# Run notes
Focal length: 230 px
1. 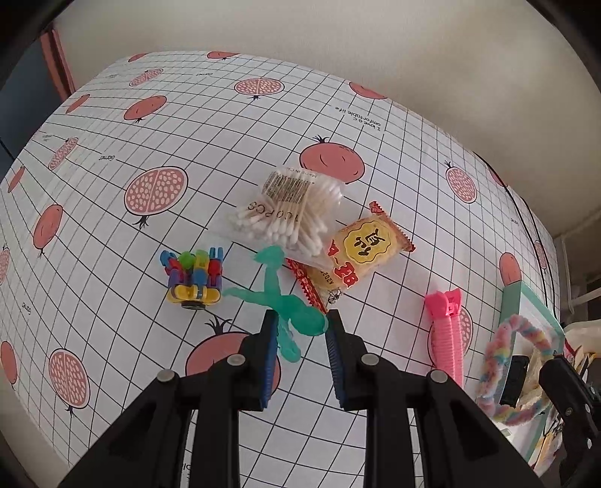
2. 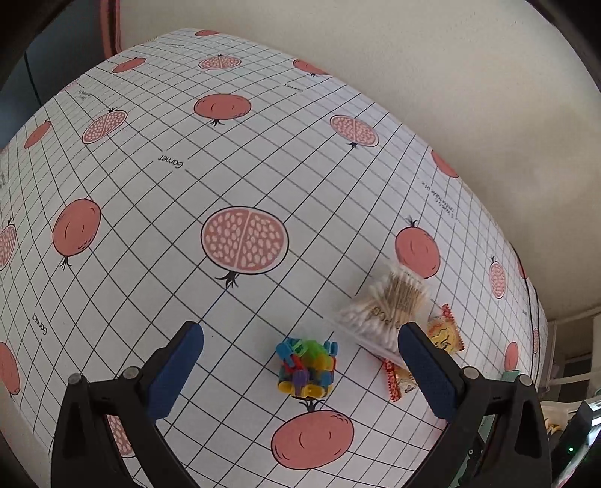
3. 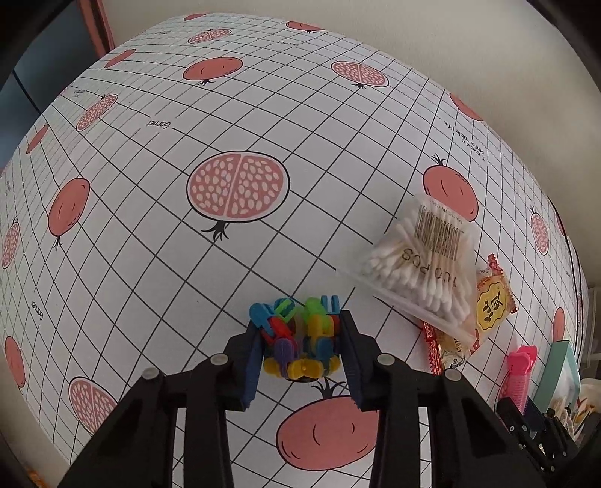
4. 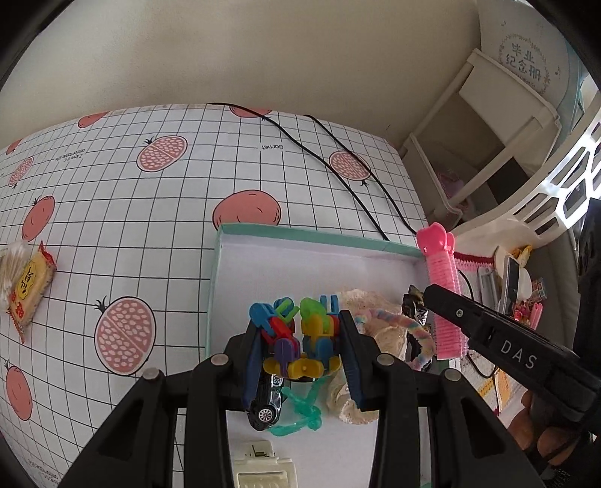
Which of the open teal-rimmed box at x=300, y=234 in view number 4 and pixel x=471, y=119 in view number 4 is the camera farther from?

pixel x=471, y=119 in view number 4

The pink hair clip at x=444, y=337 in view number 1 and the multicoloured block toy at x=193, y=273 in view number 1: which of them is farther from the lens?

the pink hair clip

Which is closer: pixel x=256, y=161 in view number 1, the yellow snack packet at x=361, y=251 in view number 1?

the yellow snack packet at x=361, y=251 in view number 1

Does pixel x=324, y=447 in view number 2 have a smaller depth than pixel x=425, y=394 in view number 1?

no

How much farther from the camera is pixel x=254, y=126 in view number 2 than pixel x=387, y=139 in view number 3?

5.0 centimeters

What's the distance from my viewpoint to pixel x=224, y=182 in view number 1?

19.7 centimeters

